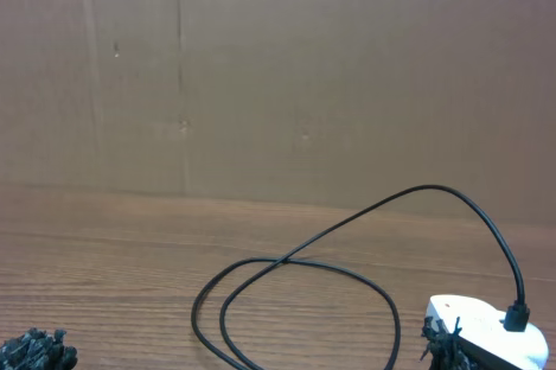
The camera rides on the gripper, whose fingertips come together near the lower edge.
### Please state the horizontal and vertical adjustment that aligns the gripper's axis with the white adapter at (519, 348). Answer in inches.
7.6 right; 5.2 down

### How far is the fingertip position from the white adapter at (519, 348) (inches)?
10.7

